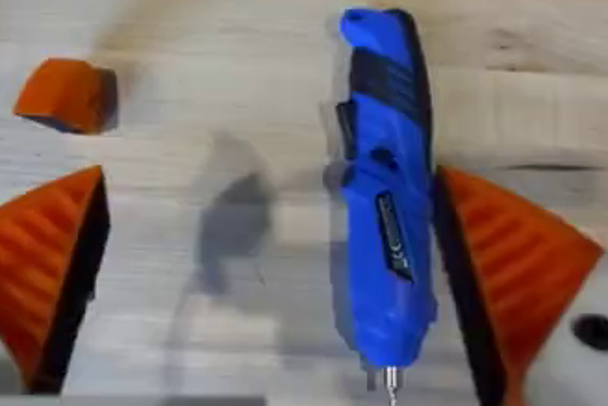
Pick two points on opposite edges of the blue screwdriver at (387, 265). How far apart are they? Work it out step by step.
Real size ~ 22.9 cm
Edge pixels: (381, 11), (391, 404)
Apparent size = sqrt((391 - 381)**2 + (404 - 11)**2) = 393 px
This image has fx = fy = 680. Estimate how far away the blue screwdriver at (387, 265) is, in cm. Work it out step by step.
Depth = focal length * real size / apparent size = 680 * 22.9 / 393 = 39.6 cm
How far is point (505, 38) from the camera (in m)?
0.42
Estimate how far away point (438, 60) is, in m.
0.42
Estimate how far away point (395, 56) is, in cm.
38.6
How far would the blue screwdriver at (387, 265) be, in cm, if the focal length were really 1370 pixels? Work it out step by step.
Depth = focal length * real size / apparent size = 1370 * 22.9 / 393 = 79.8 cm
